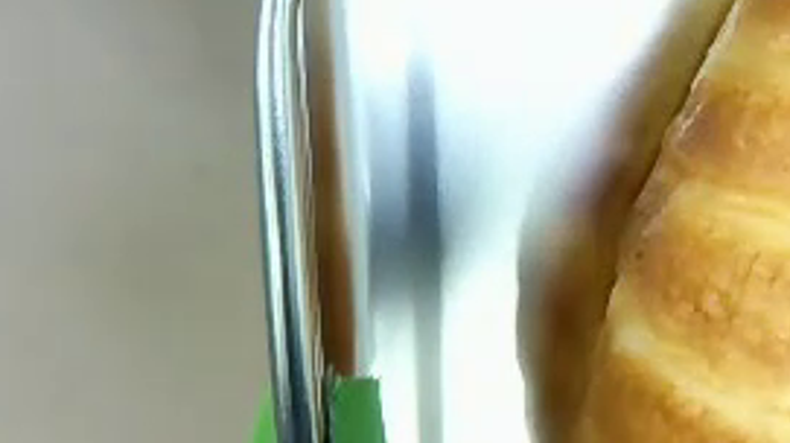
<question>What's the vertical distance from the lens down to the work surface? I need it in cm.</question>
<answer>approximately 33.2 centimeters</answer>
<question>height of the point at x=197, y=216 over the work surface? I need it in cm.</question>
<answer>approximately 0.0 centimeters</answer>
